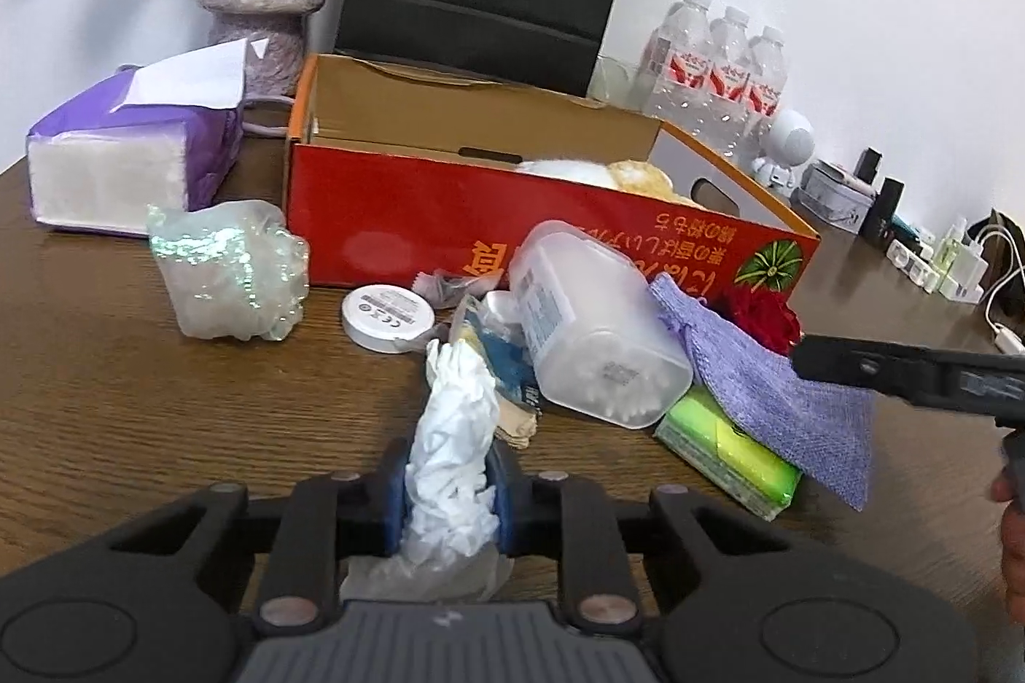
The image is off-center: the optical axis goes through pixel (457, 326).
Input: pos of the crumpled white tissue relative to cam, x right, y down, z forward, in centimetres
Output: (0.1, 3.1, 12.9)
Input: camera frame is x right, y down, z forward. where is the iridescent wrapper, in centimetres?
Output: (-7.8, -1.5, 18.4)
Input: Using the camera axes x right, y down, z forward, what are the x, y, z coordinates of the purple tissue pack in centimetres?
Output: (-16.2, -8.1, 22.8)
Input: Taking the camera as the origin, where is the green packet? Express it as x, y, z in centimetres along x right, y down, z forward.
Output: (11.0, 5.2, 19.4)
